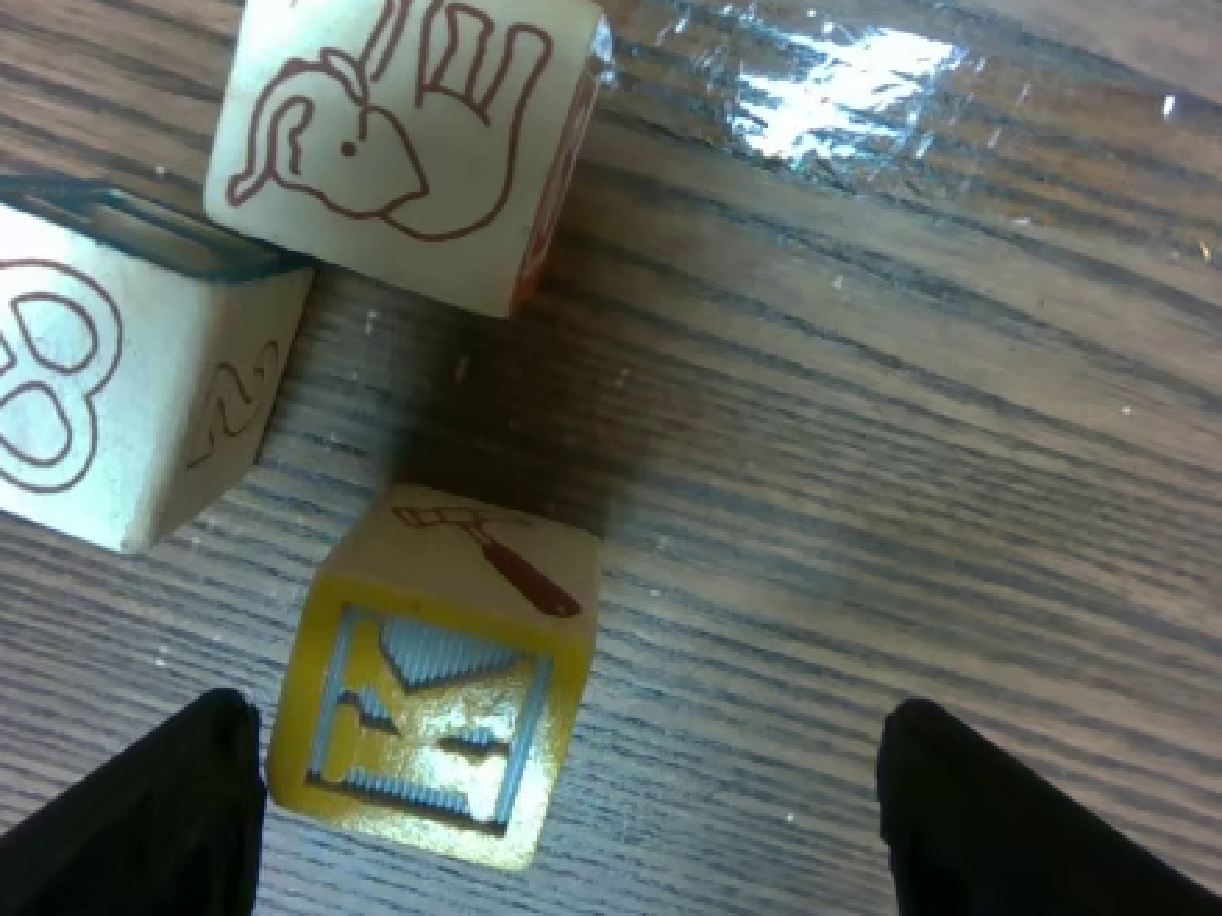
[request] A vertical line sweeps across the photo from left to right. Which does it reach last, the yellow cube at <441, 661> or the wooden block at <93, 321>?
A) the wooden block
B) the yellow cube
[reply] B
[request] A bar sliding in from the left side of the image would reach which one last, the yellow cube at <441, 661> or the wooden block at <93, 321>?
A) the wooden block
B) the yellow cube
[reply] B
